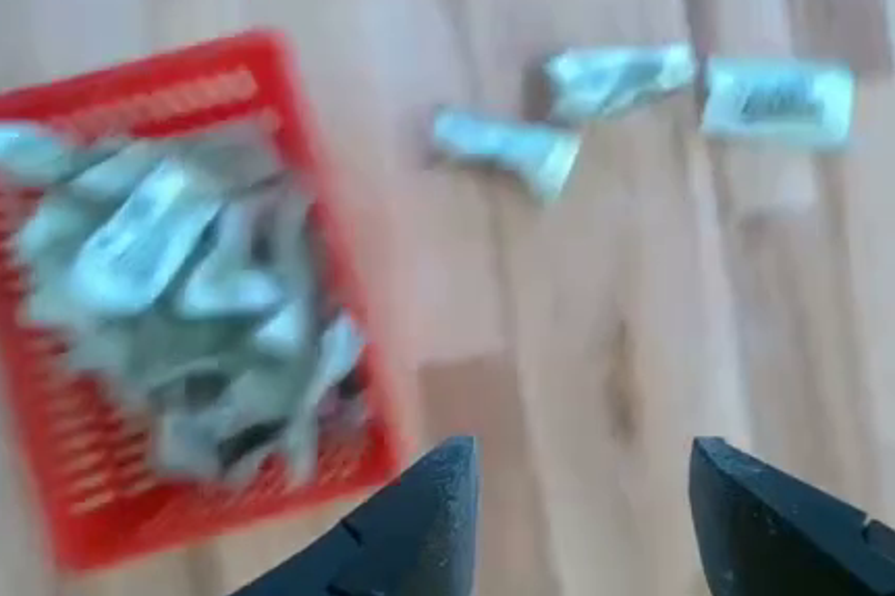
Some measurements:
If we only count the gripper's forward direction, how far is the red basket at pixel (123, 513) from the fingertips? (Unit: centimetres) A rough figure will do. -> Close to 10 cm.
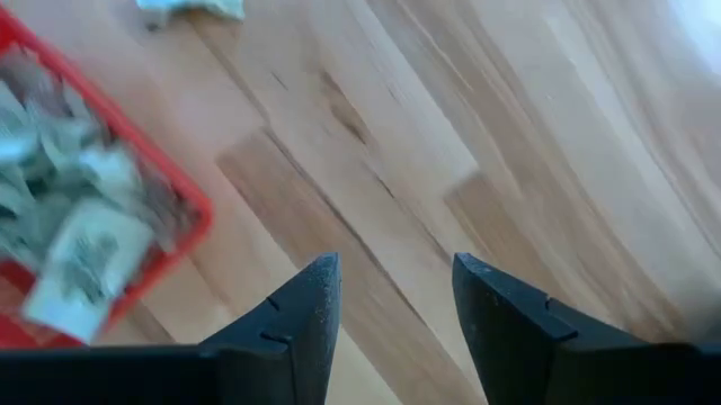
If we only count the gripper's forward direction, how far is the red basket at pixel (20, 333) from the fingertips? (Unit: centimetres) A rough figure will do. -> Close to 4 cm.
